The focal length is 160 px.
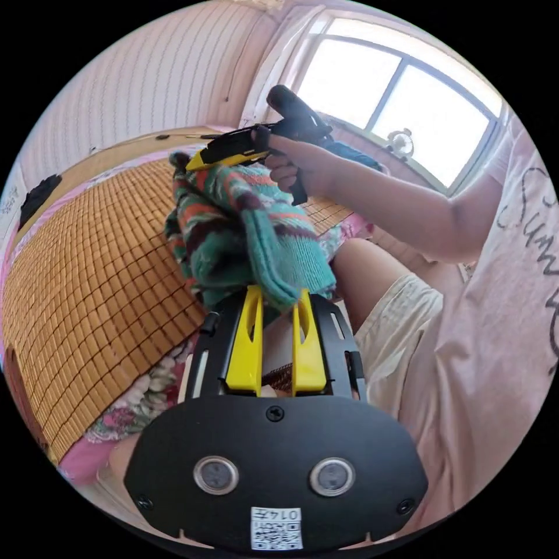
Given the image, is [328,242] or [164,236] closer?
[164,236]

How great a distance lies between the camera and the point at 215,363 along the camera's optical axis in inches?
2.59

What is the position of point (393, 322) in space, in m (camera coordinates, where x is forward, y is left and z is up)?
(0.228, -0.185, -0.062)

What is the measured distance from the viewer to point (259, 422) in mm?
42

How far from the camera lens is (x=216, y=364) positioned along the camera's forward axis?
0.215 ft

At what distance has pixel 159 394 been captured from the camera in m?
0.156

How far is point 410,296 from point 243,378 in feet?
0.979

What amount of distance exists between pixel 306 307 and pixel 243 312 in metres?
0.038

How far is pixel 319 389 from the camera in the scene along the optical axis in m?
0.061

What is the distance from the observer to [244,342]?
77mm

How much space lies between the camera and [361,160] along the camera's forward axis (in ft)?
1.743

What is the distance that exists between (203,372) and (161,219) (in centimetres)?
38.9

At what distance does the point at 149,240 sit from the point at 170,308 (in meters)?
0.167

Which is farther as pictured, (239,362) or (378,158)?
(378,158)

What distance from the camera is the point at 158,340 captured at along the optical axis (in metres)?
0.185

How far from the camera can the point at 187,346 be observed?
0.199 m

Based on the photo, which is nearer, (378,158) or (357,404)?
(357,404)

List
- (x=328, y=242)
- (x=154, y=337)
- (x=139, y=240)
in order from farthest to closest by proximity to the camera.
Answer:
(x=328, y=242)
(x=139, y=240)
(x=154, y=337)

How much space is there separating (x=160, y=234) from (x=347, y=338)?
37.1 centimetres

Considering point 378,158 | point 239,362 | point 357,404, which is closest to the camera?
point 357,404

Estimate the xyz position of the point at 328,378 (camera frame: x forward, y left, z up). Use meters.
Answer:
(0.063, -0.020, -0.041)

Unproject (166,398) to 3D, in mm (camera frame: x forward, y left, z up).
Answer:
(158, 159, -157)

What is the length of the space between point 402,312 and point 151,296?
0.411 m
